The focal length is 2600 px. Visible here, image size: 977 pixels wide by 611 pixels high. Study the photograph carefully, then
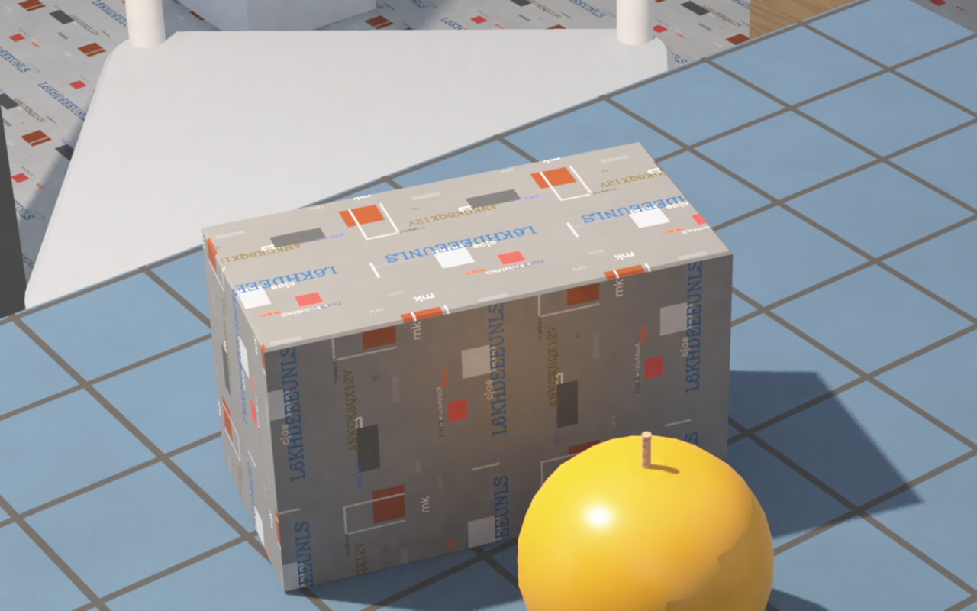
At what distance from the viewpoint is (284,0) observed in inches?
118.62

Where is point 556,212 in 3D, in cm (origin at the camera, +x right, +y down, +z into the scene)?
(2.0, -2.7, 75.0)

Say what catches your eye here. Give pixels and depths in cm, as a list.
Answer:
- box (458, 352): 71.6 cm

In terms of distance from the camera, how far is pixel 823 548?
0.750 metres

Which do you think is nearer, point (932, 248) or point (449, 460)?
point (449, 460)

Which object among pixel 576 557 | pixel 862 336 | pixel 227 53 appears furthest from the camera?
pixel 227 53

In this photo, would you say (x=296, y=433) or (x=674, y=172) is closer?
(x=296, y=433)

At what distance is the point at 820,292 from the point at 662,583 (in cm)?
22.6

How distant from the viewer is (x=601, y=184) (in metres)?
0.763

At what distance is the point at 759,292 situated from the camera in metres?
0.867

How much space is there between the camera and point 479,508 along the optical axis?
2.450 feet

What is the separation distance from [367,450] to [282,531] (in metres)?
0.033

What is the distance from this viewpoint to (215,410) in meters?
0.817

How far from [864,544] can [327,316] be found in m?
0.172

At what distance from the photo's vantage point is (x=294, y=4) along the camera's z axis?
3024 mm

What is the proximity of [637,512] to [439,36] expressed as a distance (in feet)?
4.543

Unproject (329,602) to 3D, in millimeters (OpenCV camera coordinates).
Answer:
(-45, 84, 735)

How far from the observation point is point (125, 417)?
81.5 cm
